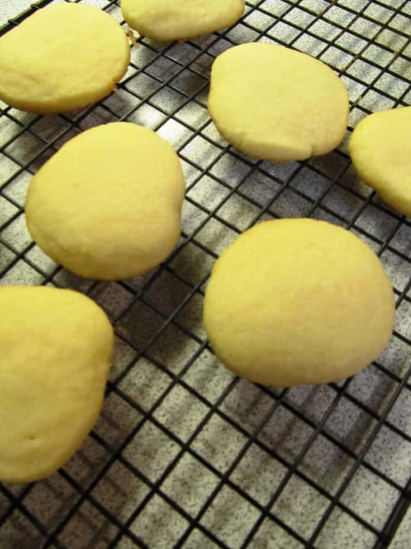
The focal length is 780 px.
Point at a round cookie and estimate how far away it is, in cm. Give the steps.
Pixel: (298, 304)
Endpoints: (204, 308), (392, 299)
Apparent size = √((392 − 204)² + (308 − 299)²) = 188 px
Actual size ≈ 7.0 cm
Distance from the camera = focal length × actual size ÷ apparent size = 780 × 7.0 ÷ 188 = 29.0 cm
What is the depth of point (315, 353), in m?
0.28
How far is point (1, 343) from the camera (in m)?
0.28
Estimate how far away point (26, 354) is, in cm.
27.9
